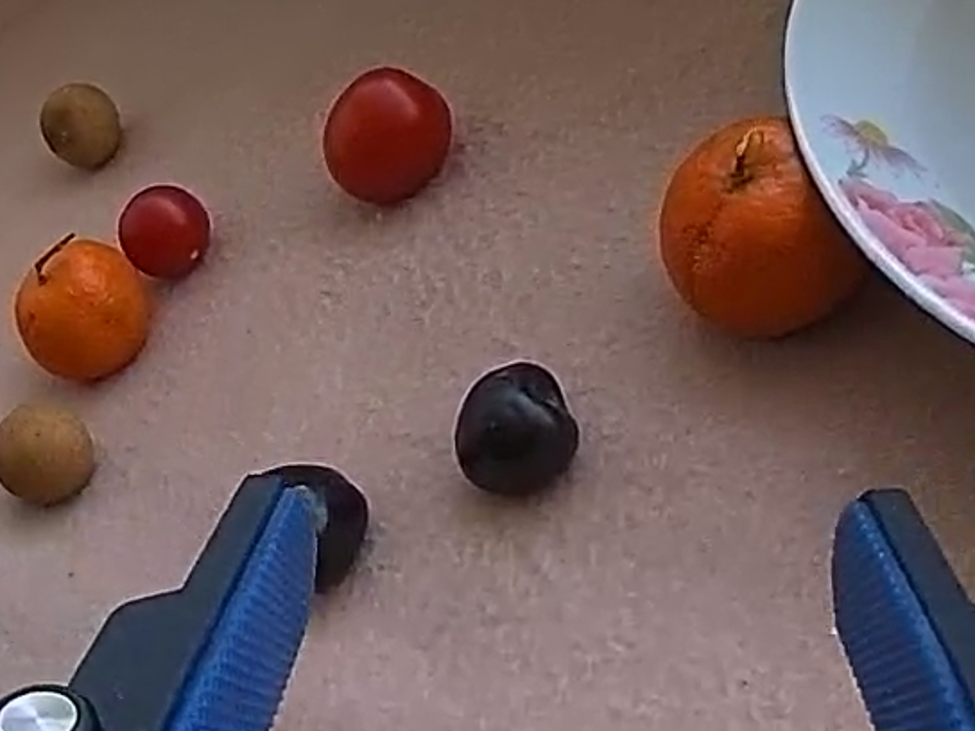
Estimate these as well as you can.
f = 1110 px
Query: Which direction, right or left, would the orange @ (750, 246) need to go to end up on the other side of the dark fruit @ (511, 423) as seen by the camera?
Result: left
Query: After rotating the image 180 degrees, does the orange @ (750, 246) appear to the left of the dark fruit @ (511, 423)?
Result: yes
